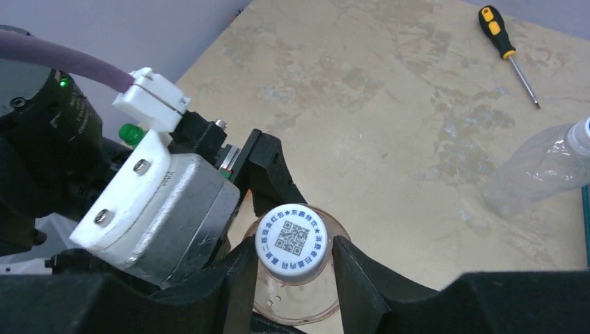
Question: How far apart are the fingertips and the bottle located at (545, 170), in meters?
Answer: ~0.267 m

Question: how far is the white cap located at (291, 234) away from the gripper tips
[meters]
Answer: ~0.029 m

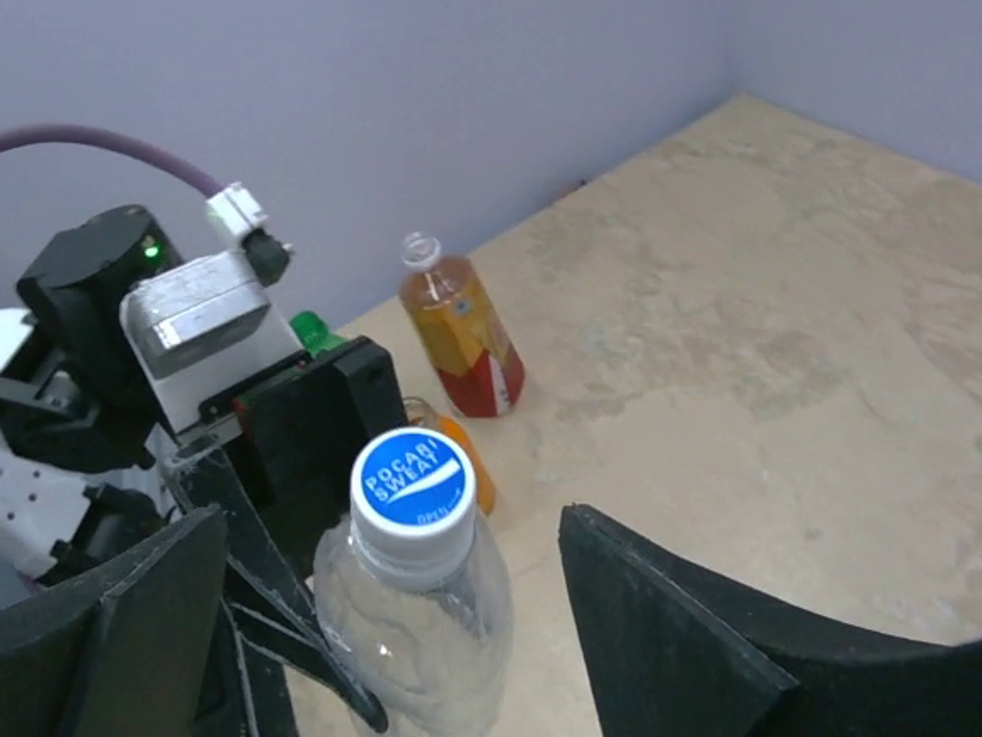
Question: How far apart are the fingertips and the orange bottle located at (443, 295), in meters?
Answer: ~0.437 m

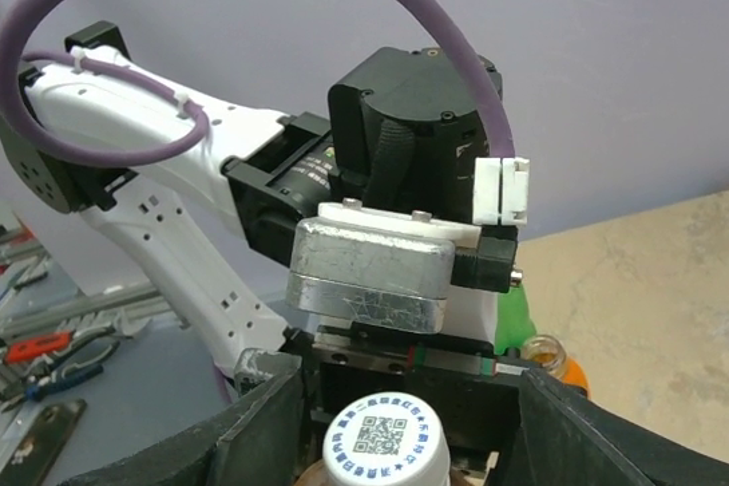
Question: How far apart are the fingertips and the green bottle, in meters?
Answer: ~0.427 m

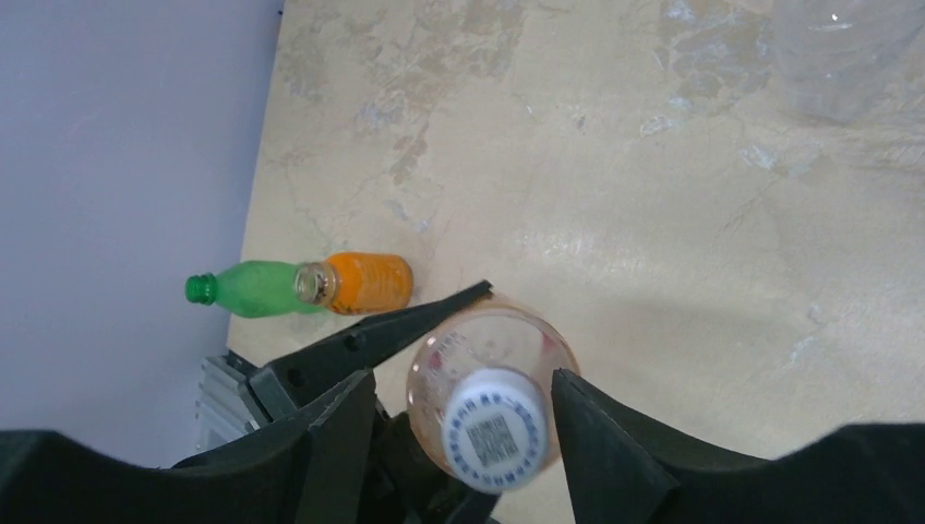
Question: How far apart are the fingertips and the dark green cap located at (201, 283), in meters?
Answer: ~0.401 m

